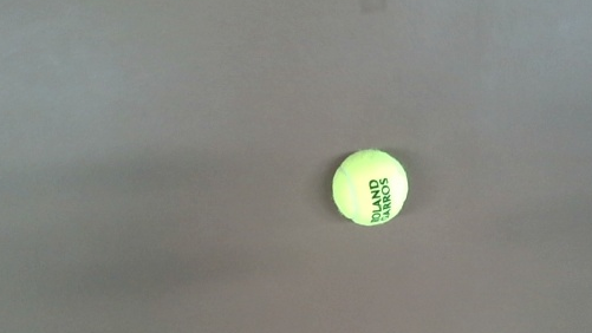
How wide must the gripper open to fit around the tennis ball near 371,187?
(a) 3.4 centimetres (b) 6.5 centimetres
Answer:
b
